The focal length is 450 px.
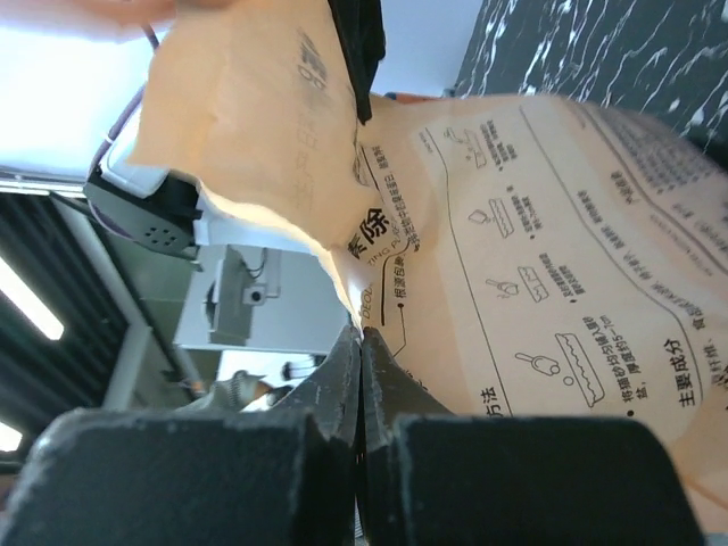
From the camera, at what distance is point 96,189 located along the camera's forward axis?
0.42 m

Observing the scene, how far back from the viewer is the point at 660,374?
11.9 cm

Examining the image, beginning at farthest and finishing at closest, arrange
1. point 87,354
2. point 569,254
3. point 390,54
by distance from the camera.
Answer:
point 87,354, point 390,54, point 569,254

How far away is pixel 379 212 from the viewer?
0.609 feet

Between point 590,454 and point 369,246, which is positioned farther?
point 369,246

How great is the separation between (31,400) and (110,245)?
43.62 inches

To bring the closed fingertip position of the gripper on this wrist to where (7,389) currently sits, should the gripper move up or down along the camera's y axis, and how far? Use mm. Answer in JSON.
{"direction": "down", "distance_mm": 623}

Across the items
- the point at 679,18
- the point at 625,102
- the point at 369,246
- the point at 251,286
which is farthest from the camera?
the point at 251,286

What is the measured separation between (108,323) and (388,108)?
3.90 metres

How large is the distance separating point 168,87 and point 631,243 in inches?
6.48

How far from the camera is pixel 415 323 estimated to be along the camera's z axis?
0.484ft

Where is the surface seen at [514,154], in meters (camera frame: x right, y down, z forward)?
(0.070, -0.059, 0.213)

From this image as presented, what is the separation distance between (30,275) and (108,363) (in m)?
1.20

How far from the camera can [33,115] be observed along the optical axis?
30.79 inches

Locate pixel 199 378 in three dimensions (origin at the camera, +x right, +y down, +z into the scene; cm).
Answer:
(-149.7, 89.0, 393.5)

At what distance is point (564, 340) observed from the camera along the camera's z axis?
0.422ft

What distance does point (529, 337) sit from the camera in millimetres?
133

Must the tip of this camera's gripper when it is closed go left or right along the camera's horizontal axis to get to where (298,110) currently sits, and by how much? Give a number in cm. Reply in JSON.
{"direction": "left", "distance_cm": 2.5}

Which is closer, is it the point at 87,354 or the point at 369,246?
the point at 369,246

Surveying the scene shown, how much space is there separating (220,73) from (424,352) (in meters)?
0.12

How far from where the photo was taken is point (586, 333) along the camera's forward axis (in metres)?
0.13

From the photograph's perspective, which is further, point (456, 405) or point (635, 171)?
point (635, 171)

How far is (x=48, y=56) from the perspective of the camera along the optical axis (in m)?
0.69

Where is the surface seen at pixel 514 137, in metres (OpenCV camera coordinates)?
(0.073, -0.071, 0.223)

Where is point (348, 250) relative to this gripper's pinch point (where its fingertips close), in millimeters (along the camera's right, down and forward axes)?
(-6, -30, 29)

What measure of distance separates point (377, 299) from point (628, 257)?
0.286 ft

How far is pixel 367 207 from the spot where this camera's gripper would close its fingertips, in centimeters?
6.1
